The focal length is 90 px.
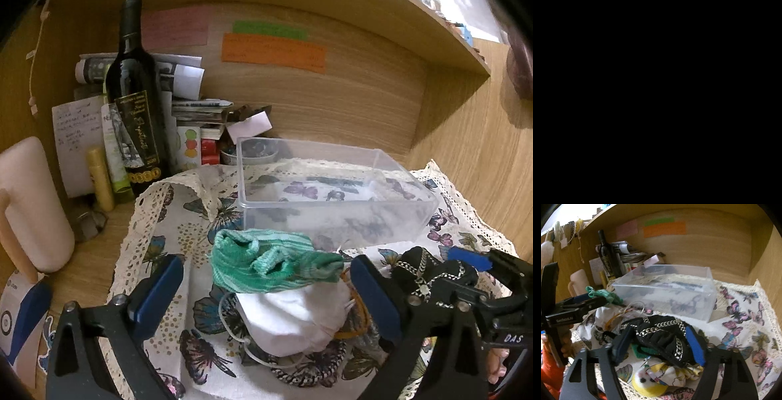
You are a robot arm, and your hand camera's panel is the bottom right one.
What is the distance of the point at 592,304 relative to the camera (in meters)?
0.125

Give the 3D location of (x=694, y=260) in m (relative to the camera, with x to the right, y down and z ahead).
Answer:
(0.157, -0.196, 0.364)

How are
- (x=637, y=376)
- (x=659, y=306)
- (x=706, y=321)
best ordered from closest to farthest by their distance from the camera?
(x=637, y=376), (x=706, y=321), (x=659, y=306)

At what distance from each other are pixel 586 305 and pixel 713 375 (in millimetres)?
176

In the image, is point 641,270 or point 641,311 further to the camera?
point 641,270

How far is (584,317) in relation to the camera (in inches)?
9.36

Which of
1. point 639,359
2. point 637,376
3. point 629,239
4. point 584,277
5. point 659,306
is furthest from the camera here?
point 629,239

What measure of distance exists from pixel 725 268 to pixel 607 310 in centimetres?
46.7

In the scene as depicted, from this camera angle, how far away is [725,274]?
334 mm

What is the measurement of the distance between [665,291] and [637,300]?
0.088 metres

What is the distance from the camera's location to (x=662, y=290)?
0.596ft

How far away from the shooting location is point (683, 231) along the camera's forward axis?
11.73 inches

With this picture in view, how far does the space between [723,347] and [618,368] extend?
0.188 meters

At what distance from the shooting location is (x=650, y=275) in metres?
0.368

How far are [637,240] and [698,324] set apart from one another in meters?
0.467

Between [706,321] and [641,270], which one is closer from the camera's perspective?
[706,321]

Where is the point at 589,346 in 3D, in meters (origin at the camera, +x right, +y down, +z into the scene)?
(-0.159, 0.096, 0.150)

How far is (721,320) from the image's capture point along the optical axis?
0.588 ft

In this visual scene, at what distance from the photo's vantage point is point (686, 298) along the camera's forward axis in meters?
0.173

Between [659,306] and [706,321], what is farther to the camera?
[659,306]

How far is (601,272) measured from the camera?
1.217ft

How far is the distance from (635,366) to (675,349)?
8.7 cm

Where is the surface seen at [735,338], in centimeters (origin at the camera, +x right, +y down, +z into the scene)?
(15.0, 6.8, 12.8)
